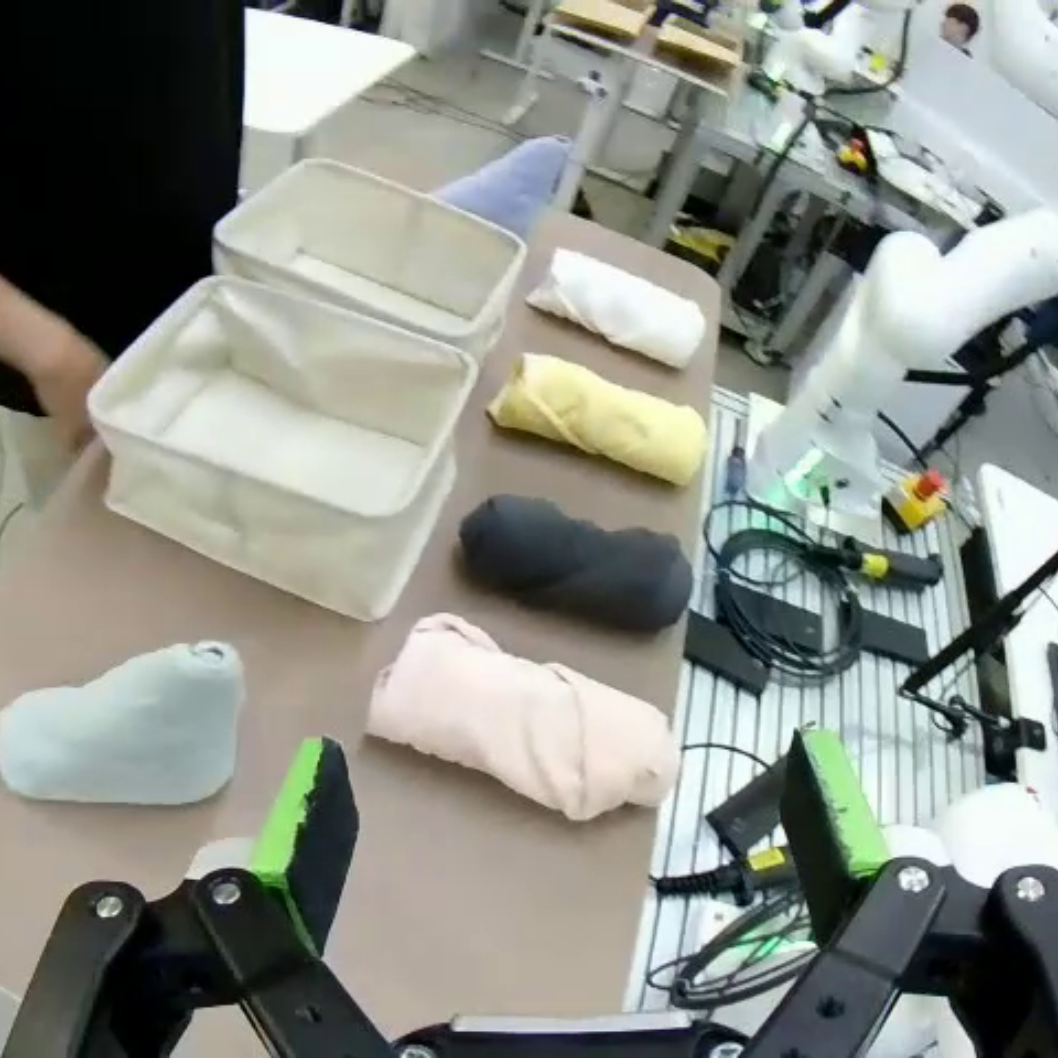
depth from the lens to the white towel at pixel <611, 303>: 94.7 centimeters
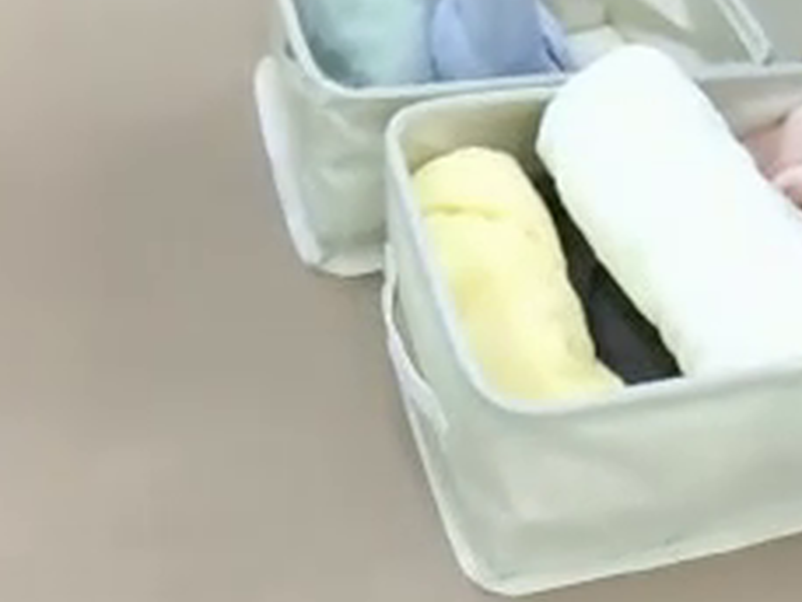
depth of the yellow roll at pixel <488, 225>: 63.4 centimeters
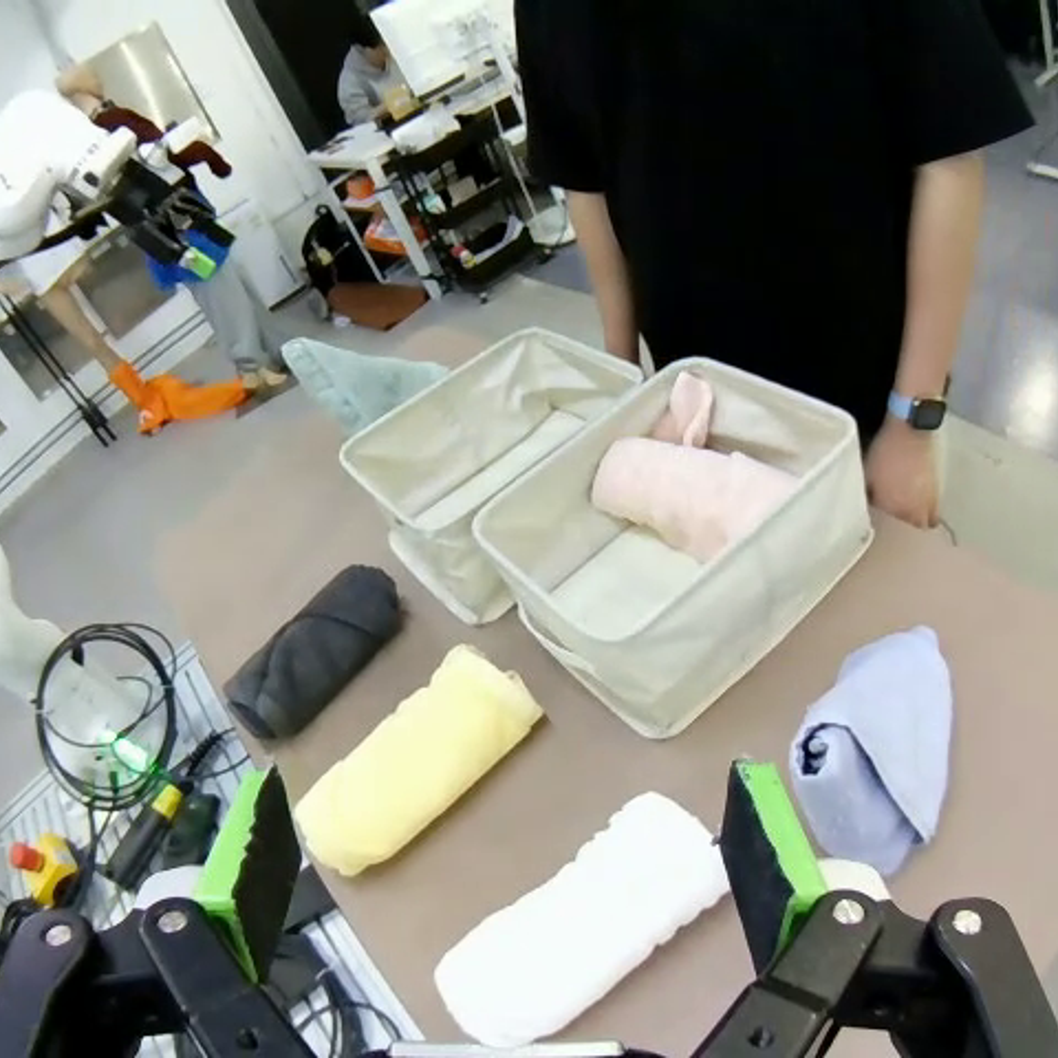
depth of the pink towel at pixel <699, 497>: 62.1 centimeters
